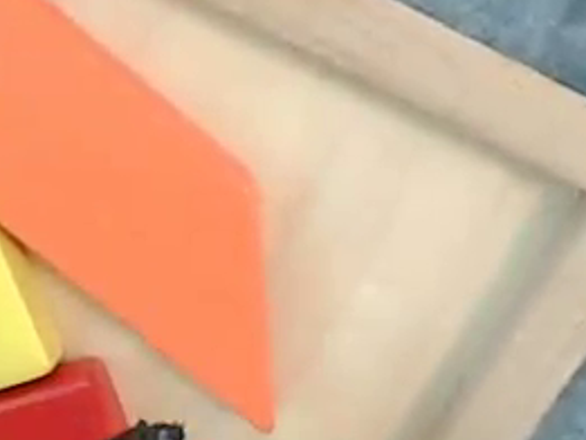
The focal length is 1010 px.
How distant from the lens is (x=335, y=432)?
148 mm

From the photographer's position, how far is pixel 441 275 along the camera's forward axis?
14.2 cm

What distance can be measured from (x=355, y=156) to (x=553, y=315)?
0.035 m

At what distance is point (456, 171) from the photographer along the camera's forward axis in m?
0.136

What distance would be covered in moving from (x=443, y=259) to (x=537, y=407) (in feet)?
0.082

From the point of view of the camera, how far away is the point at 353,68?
0.429 ft

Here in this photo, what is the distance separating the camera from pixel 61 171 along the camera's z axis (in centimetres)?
13.2

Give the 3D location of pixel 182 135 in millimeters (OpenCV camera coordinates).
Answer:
(-14, -11, 133)

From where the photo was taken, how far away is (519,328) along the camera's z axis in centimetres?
14.4

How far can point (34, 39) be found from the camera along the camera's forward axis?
12.8 centimetres

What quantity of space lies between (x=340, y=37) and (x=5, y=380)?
0.064 m

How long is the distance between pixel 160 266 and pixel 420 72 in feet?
0.137

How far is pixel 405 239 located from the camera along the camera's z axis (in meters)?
0.140

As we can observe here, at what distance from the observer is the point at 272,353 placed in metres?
0.145

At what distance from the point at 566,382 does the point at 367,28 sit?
57 millimetres

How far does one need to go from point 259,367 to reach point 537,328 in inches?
1.51

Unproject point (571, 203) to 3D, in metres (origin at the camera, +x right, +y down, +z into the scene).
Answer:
(0.035, -0.002, 0.135)

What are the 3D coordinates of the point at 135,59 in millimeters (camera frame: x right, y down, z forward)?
(-20, -21, 133)
